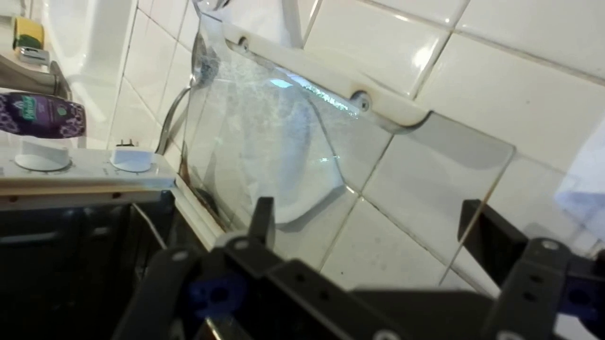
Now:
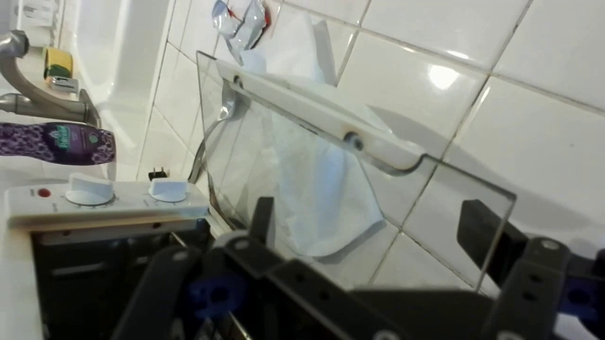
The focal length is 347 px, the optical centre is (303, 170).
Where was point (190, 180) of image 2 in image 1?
[158, 151]
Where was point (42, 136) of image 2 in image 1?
[6, 106]
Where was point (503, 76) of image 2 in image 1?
[465, 33]
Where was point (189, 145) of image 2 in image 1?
[157, 115]
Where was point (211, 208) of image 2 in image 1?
[178, 180]
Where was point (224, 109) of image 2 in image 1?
[192, 76]
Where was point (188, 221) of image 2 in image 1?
[151, 192]
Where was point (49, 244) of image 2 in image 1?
out of view
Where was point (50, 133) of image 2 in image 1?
[14, 103]
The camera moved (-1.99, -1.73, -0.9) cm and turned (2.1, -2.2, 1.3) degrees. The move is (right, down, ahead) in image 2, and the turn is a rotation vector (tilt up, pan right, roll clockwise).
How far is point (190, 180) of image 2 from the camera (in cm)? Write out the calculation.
Same point in image 1: (158, 151)
Lens distortion: small
With the camera's turn undone = (158, 151) rotated by (-2.1, 2.2, -1.3) degrees = (173, 167)
Parallax in x = 173 - 190 = -17 px
Pixels from centre = 173 - 303 = -130 px
Depth = (focal length · move right - pixels from centre · move ahead) / parallax = (347 · (-1.99) - (-130) · (-0.9)) / (-17) = (-690.53 - 117) / (-17) = -807.53 / (-17) = 47.5 cm
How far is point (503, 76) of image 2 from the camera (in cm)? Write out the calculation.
Same point in image 1: (465, 33)
Lens distortion: small
With the camera's turn undone = (465, 33) rotated by (-2.1, 2.2, -1.3) degrees = (476, 41)
Parallax in y = 41 - 76 = -35 px
Pixels from centre = 41 - 170 = -129 px
Depth = (focal length · move down - pixels from centre · move ahead) / parallax = (347 · (-1.73) - (-129) · (-0.9)) / (-35) = (-600.31 - 116.1) / (-35) = -716.41 / (-35) = 20.5 cm
